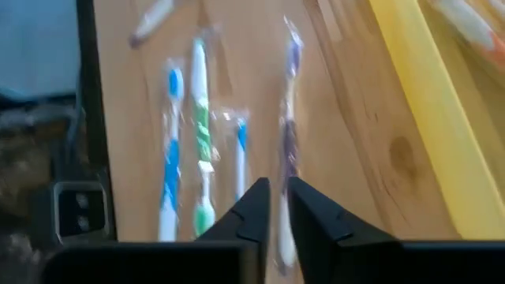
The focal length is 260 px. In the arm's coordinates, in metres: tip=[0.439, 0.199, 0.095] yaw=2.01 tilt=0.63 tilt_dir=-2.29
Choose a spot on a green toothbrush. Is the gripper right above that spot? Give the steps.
Green toothbrush: at (203, 216)
Where the gripper would land: (305, 189)
Gap right in the image: about -0.078 m
Gap up in the image: about -0.021 m
Image right, in the arm's axes = (cos(yaw), sin(yaw)) = (cos(2.01), sin(2.01)) = (-0.425, 0.905)
Image up, in the arm's axes = (-sin(yaw), cos(yaw)) = (-0.905, -0.425)
Move = gap right * image right + gap up * image up = -0.078 * (-0.425, 0.905) + (-0.021) * (-0.905, -0.425) = (0.052, -0.062) m
Goal = tip + move = (0.439, 0.199) + (0.052, -0.062) = (0.491, 0.137) m
Length of the move = sqrt(0.052^2 + (-0.062)^2) = 0.081 m
Lined up (within 0.02 m)? 0.081 >= 0.02, so no
